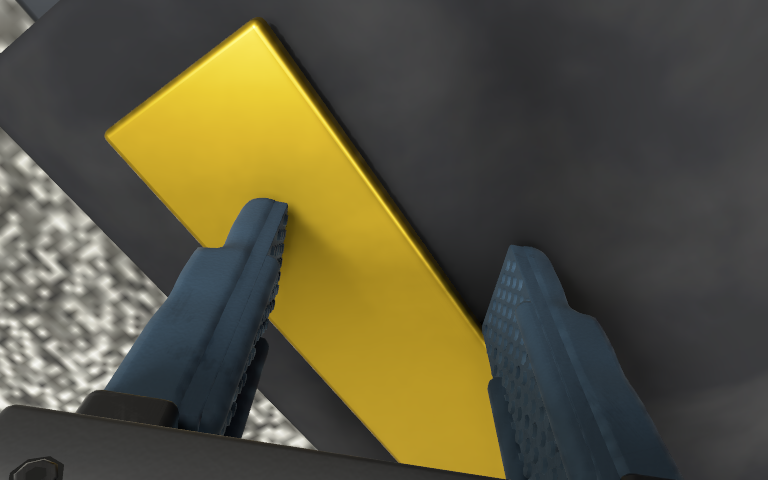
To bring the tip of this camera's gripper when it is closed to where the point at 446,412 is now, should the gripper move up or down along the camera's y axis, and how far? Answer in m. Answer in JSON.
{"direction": "down", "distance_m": 0.046}

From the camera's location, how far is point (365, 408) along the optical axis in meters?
0.177

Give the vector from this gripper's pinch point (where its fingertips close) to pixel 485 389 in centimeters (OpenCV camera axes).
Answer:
(2.9, 3.7, 1.8)

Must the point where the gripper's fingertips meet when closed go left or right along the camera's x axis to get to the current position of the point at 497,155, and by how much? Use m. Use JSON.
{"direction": "right", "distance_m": 0.028}

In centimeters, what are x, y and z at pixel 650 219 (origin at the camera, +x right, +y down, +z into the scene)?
(7.2, -0.6, 15.4)

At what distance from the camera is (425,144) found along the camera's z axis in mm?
146

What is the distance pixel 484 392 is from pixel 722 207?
0.274ft

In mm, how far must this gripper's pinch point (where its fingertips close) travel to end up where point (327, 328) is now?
27

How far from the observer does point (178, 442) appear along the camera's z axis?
2.45 inches

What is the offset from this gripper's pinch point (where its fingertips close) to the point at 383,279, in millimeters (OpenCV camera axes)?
(-2, 3, 1)

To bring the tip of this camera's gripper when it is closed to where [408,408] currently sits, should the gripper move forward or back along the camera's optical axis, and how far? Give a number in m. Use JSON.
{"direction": "forward", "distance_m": 0.023}

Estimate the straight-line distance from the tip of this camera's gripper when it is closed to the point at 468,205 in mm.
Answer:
27

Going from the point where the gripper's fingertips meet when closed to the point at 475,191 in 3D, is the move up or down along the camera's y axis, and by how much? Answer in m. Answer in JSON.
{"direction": "up", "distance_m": 0.021}

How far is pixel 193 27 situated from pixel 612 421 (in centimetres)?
12.3

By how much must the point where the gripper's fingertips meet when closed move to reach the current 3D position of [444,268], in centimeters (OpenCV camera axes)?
(1.6, 0.1, 1.0)

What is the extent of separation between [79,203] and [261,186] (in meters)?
0.057

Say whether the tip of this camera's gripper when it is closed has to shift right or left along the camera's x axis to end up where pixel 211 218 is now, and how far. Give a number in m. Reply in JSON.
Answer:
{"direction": "left", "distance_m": 0.047}

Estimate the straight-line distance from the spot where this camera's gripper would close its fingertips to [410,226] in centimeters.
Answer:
1.3

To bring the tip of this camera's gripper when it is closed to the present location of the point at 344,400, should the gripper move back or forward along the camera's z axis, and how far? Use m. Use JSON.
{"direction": "forward", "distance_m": 0.023}

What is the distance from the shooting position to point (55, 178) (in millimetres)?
156
